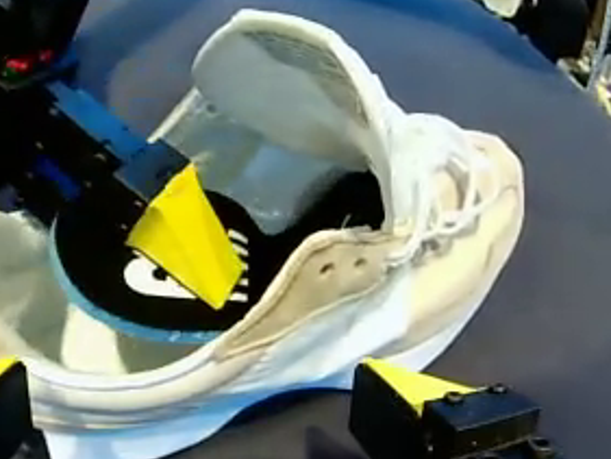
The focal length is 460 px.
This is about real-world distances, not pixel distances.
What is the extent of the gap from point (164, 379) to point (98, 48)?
0.39 meters

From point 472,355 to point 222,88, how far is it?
0.596 feet

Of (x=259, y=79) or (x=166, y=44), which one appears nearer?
(x=259, y=79)

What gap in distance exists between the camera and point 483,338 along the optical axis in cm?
23.4

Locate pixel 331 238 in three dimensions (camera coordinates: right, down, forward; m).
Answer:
(0.008, 0.003, 0.134)

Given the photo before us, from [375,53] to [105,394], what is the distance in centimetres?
38.8

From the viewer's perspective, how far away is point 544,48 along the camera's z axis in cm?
175.8

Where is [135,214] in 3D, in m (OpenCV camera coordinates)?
(-0.046, -0.004, 0.120)

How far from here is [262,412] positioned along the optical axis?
20.0 cm

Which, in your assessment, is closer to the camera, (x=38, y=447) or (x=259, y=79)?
(x=259, y=79)

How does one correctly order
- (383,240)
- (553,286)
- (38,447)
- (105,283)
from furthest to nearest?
(553,286) → (38,447) → (383,240) → (105,283)

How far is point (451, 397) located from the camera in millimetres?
81

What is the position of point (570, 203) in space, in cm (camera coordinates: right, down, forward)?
(20.3, -1.4, 30.6)

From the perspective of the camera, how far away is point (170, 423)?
17.0 centimetres

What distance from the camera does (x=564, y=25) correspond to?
5.352 feet

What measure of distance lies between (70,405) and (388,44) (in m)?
0.42

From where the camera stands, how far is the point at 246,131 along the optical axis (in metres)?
0.17

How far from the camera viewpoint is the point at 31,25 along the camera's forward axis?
10.3 centimetres

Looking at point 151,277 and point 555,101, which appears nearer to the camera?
point 151,277

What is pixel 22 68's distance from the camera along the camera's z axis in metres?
0.11

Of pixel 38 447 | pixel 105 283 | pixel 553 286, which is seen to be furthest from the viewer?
pixel 553 286

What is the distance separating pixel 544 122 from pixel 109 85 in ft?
1.28

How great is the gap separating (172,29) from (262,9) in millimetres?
106
